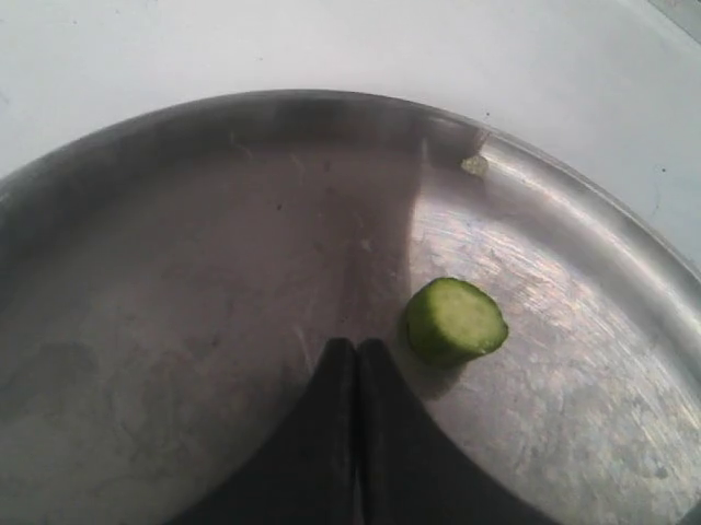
- What's the depth of the tiny cut slice at (455, 319) in this frame, in centimetres? Reply in plain English.
- 12.7 cm from the camera.
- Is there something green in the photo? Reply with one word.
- Yes
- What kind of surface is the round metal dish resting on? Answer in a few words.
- A plain whitish surface
- From where the camera is, is the spot at pixel (99, 499) the more distant one compared to the spot at pixel (240, 339)? Answer yes or no.
- no
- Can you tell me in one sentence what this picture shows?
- A dark gripper reaches over a round, shallow metal dish holding a small green cut piece that looks like the end of a cucumber.
